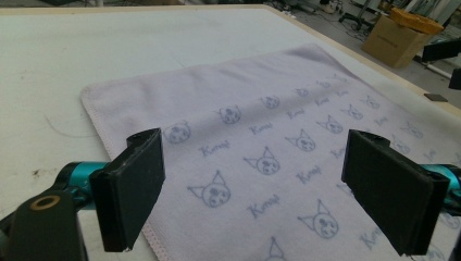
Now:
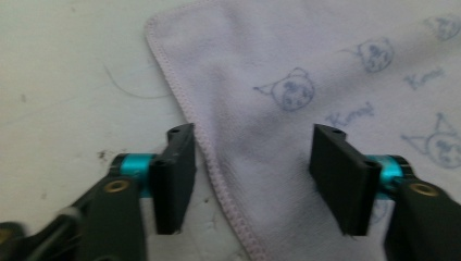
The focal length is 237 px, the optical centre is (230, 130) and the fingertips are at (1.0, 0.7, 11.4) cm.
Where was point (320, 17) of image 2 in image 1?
[204, 93]
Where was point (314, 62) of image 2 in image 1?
[193, 117]
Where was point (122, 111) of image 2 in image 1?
[56, 145]
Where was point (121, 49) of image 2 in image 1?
[60, 105]
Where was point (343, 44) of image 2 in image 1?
[215, 108]
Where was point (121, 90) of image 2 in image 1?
[57, 132]
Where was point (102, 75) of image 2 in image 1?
[42, 121]
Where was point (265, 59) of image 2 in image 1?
[164, 115]
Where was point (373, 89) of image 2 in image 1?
[230, 133]
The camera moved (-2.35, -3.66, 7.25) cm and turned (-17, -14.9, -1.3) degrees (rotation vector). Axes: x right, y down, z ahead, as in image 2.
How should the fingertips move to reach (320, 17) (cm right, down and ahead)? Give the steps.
Match in image 1: (204, 93)
Lens distortion: small
Corrected for the turn = (204, 93) rotated by (17, 14.9, 1.3) degrees = (269, 14)
Shift in x = 269 − 320 = -51 px
Pixels from centre = 269 − 230 = 39 px
Depth = (focal length × move right − pixels from centre × move ahead) ÷ shift = (237 × (-2.35) − 39 × 7.25) ÷ (-51) = (-556.95 − 282.75) ÷ (-51) = -839.7 ÷ (-51) = 16.5 cm
Right of the camera = (x − centre x) × depth ÷ focal length = (320 − 230) × 16.5 ÷ 237 = 6.3 cm
Down from the camera = (y − centre y) × depth ÷ focal length = (17 − 130) × 16.5 ÷ 237 = -7.9 cm
From the fingertips = (right, down, depth) − fingertips = (6.3, -7.9, 16.5) − (1.0, 0.7, 11.4) = (5.3, -8.6, 5.1) cm
Would the fingertips close on that exact spot? no
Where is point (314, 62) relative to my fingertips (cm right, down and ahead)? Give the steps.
Match in image 1: (193, 117)
Lens distortion: small
Corrected for the turn = (193, 117) rotated by (17, 14.9, 1.3) degrees = (256, 43)
Shift in x = 256 − 314 = -58 px
Pixels from centre = 256 − 230 = 26 px
Depth = (focal length × move right − pixels from centre × move ahead) ÷ shift = (237 × (-2.35) − 26 × 7.25) ÷ (-58) = (-556.95 − 188.5) ÷ (-58) = -745.45 ÷ (-58) = 12.9 cm
Right of the camera = (x − centre x) × depth ÷ focal length = (314 − 230) × 12.9 ÷ 237 = 4.6 cm
Down from the camera = (y − centre y) × depth ÷ focal length = (62 − 130) × 12.9 ÷ 237 = -3.7 cm
From the fingertips = (right, down, depth) − fingertips = (4.6, -3.7, 12.9) − (1.0, 0.7, 11.4) = (3.6, -4.4, 1.5) cm
Would the fingertips close on that exact spot? no
